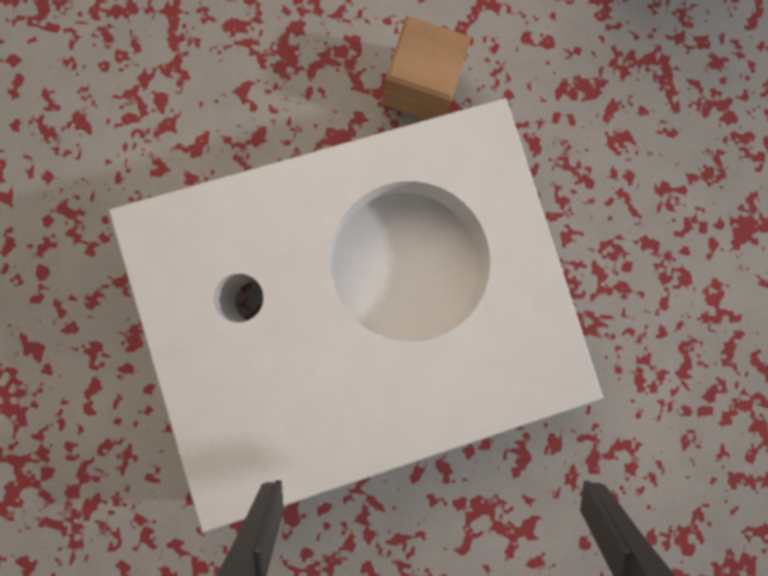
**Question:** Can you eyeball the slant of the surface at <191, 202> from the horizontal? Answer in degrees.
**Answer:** 0

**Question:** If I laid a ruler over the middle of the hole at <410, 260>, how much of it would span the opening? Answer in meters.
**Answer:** 0.044

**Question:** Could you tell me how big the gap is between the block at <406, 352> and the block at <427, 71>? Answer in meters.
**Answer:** 0.006

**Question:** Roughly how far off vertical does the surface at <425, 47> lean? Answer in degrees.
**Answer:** 90

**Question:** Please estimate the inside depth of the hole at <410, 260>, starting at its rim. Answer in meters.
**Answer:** 0.014

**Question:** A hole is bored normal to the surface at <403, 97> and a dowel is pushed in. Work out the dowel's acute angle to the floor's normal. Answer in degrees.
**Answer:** 90

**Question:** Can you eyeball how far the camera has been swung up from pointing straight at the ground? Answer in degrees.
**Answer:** 5

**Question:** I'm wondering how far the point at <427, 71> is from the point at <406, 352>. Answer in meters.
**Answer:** 0.082

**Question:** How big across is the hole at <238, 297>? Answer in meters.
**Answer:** 0.013

